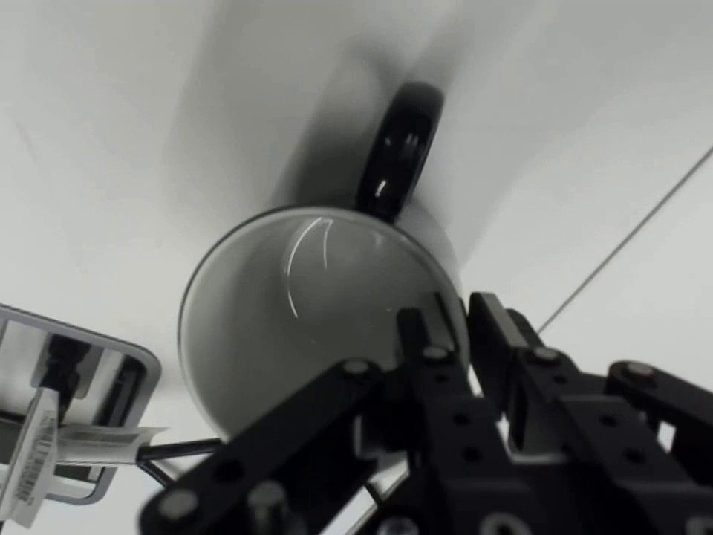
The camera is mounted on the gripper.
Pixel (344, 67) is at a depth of 9 inches.
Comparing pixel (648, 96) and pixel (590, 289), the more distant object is pixel (590, 289).
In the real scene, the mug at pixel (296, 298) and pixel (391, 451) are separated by 6 inches, point to point.
